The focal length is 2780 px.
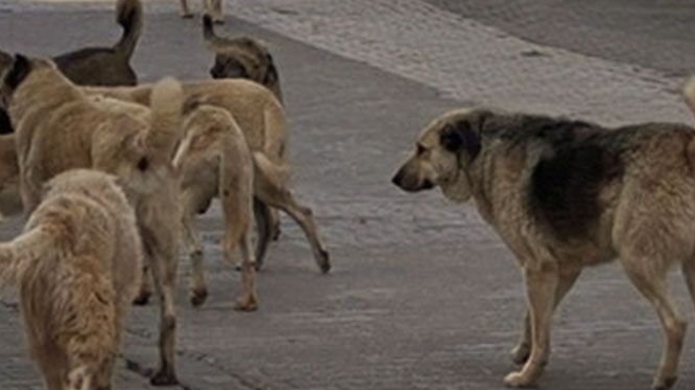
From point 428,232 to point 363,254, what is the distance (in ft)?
2.11

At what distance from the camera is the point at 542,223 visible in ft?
33.3

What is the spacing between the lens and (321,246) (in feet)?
41.9

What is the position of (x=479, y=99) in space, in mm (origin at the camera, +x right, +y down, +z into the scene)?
(830, -602, 17509)

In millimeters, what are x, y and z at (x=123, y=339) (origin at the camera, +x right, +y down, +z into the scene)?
(-834, 535, 10359)

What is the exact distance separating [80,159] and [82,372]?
7.98 feet

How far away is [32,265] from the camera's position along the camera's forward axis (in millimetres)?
8834

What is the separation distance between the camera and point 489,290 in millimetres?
12344

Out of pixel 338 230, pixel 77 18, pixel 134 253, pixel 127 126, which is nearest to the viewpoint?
pixel 134 253

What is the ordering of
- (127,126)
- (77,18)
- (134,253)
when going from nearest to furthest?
(134,253)
(127,126)
(77,18)

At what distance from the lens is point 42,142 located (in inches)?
443

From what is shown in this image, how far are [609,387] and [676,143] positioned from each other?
3.18 feet

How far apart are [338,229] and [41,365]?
517 cm

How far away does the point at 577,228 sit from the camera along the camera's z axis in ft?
32.9

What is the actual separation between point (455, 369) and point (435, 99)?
706cm

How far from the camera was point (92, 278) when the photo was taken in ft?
29.0

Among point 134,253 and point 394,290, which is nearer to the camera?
point 134,253

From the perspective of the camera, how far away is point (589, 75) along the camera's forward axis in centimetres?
1838

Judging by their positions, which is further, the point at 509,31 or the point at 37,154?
the point at 509,31

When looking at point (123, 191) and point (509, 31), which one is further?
point (509, 31)

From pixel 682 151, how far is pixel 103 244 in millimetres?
2142

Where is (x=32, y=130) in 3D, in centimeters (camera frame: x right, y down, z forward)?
(-129, -26, 1134)

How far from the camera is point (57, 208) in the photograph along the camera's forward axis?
29.7 ft
